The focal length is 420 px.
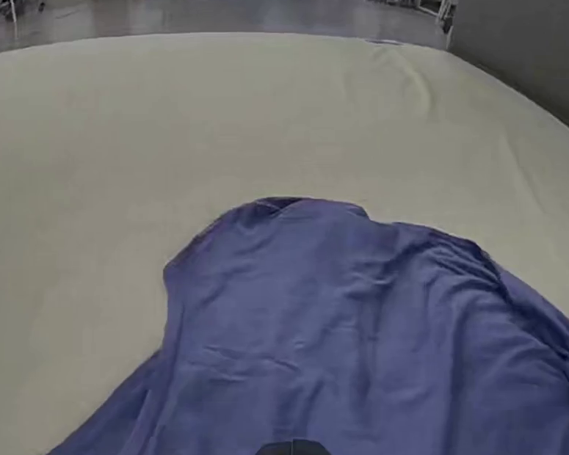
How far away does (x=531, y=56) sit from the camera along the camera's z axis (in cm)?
96.0

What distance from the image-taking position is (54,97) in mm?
694

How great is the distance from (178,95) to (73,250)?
0.418m

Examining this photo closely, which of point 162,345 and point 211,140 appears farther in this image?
point 211,140

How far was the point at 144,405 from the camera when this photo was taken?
26.8 cm

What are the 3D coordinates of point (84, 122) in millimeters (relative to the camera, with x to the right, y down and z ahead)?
(-321, -175, 617)

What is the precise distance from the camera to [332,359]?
12.45 inches

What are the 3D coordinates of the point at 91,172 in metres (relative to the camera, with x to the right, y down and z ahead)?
(-0.250, -0.075, 0.506)

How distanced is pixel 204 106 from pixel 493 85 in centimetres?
82.0

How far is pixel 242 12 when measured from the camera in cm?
409.5

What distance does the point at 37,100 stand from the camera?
2.245 ft

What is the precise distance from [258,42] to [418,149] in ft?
2.049

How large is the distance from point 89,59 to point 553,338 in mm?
1043

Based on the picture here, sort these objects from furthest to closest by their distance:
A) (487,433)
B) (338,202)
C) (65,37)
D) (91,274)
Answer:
1. (65,37)
2. (338,202)
3. (91,274)
4. (487,433)

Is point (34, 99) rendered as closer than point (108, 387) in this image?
No

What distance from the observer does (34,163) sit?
51.5 cm

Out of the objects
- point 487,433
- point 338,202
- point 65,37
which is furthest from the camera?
point 65,37

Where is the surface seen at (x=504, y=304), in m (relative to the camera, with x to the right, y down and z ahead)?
(0.224, 0.076, 0.384)

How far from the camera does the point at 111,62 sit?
86.4 centimetres

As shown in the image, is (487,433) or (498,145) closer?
(487,433)

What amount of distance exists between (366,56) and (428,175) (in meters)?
0.608

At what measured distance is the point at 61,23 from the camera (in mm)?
3451

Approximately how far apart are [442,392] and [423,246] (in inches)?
6.70
